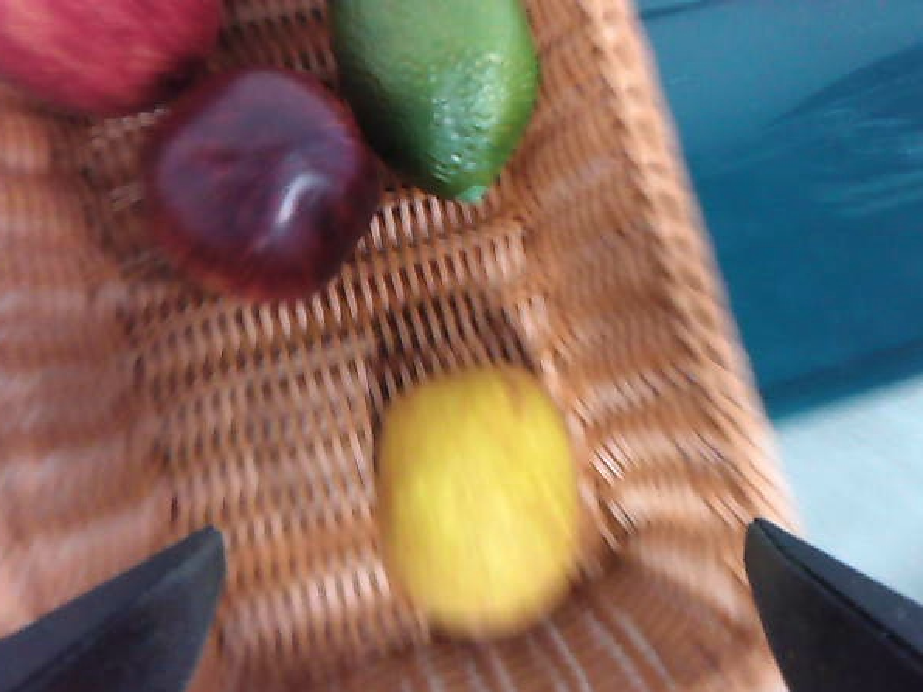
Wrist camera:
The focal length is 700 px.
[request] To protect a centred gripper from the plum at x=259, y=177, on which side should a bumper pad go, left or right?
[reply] left
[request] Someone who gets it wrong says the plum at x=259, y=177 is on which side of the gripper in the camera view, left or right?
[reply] right
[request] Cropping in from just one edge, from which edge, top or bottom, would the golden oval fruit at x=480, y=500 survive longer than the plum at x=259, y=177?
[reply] top
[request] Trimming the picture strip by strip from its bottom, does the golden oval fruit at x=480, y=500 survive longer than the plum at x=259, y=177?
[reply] no
